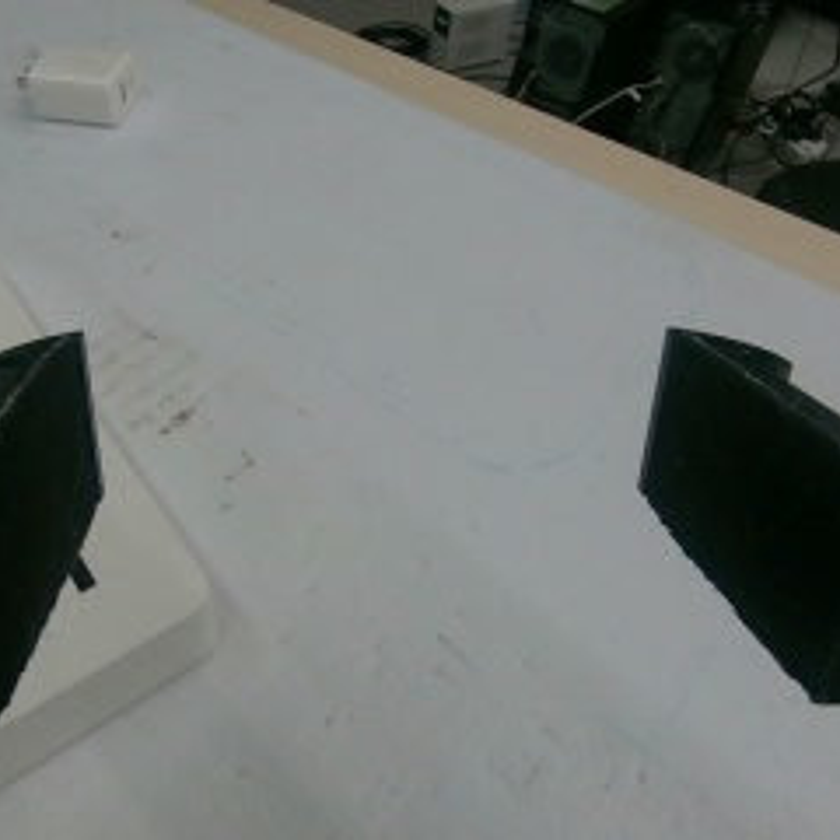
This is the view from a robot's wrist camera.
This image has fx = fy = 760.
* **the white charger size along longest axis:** 2.5 in
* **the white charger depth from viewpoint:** 16.4 in
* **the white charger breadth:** 1.6 in
